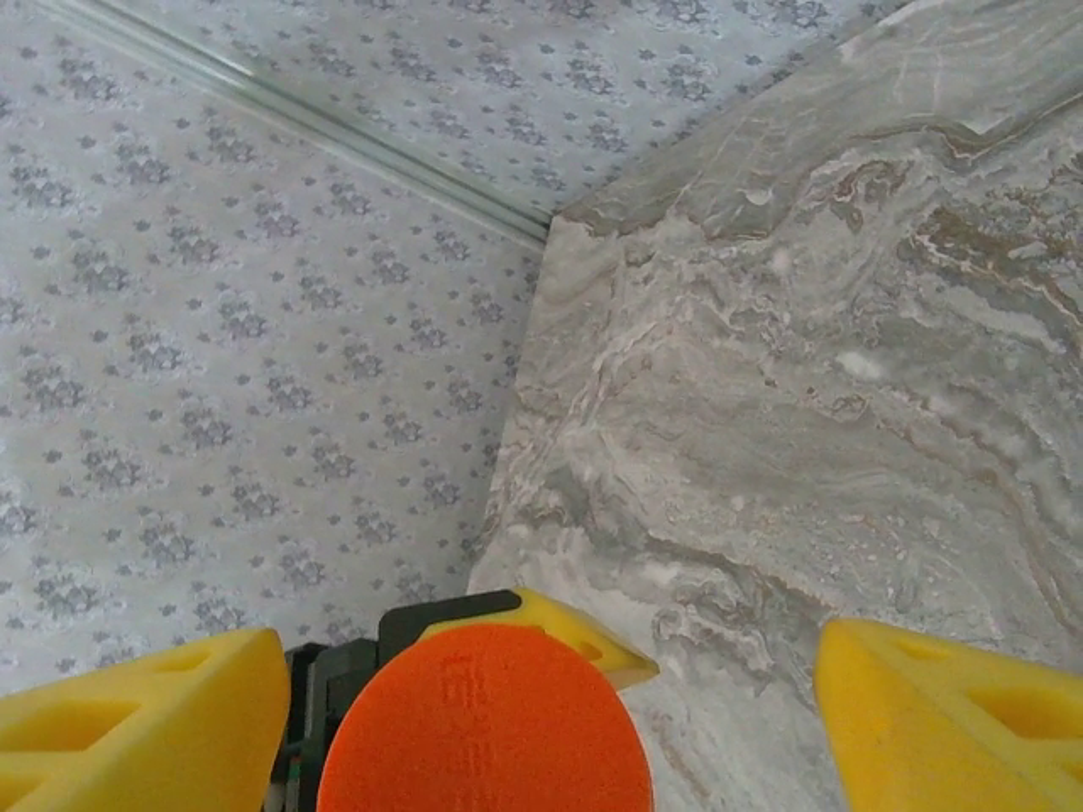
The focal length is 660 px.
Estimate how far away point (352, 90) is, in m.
0.691
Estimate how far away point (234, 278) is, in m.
0.680
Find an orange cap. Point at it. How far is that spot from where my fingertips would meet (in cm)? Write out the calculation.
Where the fingertips would meet: at (551, 657), depth ~ 9.3 cm
Orange cap: at (486, 719), depth ~ 10.6 cm
Forward = object depth - fingertip depth = 10.6 - 9.3 = 1.3 cm
Right of the fingertips ~ -1.0 cm
Down from the fingertips ~ 1.5 cm
Straight-line distance = sqrt(forward**2 + right**2 + down**2) = sqrt(1.3**2 + (-1.0)**2 + 1.5**2) = 2.2 cm
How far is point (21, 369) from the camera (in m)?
0.582
